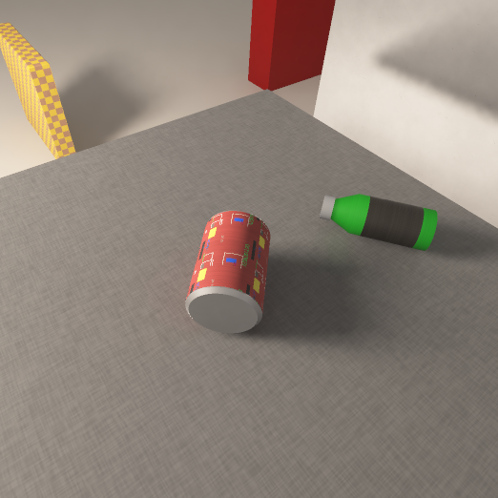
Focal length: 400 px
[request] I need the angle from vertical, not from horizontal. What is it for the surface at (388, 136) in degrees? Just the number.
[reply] 0
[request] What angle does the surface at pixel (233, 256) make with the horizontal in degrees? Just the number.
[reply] 4
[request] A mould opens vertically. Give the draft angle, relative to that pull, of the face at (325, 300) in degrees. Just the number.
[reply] 90
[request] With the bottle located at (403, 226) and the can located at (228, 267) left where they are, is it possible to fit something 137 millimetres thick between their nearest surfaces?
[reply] No
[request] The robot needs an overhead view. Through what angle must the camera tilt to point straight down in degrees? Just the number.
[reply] 42
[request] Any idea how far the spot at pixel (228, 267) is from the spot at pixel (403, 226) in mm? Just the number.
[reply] 226
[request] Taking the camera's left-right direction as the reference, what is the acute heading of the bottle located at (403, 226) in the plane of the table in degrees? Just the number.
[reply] 16
